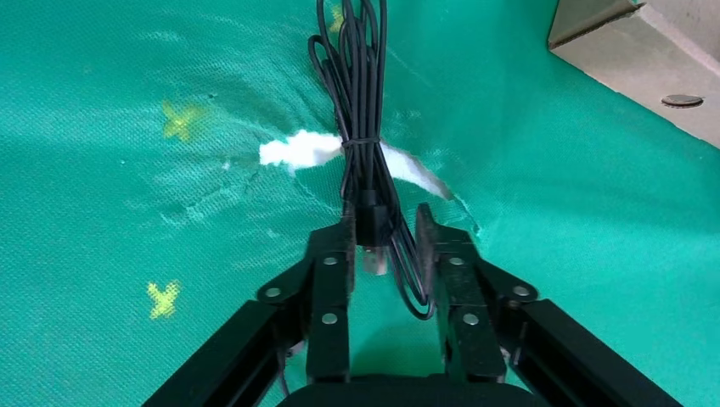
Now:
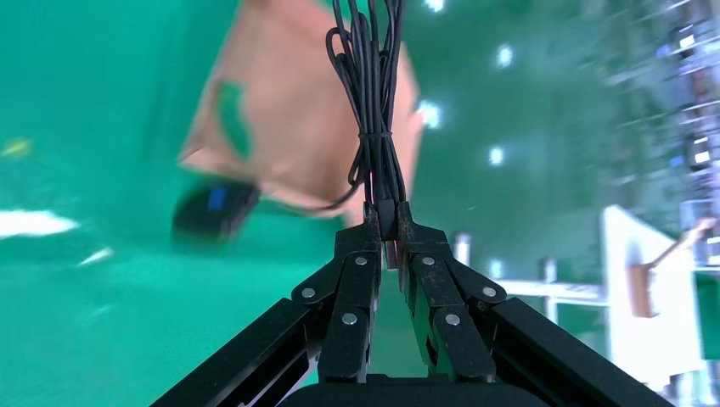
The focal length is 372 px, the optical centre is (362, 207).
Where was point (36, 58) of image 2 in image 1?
out of view
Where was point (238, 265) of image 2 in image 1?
[645, 211]
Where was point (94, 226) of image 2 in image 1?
[465, 134]
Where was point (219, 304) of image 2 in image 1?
[622, 277]
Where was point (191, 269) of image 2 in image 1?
[587, 215]
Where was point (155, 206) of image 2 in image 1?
[541, 100]
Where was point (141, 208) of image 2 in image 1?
[522, 102]
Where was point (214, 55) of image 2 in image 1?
out of view
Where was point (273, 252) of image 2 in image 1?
[690, 189]
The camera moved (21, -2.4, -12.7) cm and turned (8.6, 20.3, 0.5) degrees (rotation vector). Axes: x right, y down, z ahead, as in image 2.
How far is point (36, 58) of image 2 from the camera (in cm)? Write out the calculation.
Match in image 1: out of view, so can't triangulate
Estimated depth ≈ 29.8 cm
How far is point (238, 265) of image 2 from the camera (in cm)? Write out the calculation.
Match in image 1: (645, 211)
Lens distortion: small
With the camera's turn undone = (645, 211) rotated by (-8.6, -20.3, -0.5) degrees = (477, 261)
Parallax in x = 477 - 238 = 239 px
Pixels from centre = 477 - 362 = 115 px
Depth = (focal length × move right - pixels from centre × move ahead) / parallax = (372 × 21 - 115 × (-12.7)) / 239 = (7812 - (-1460.5)) / 239 = 9272.5 / 239 = 38.8 cm
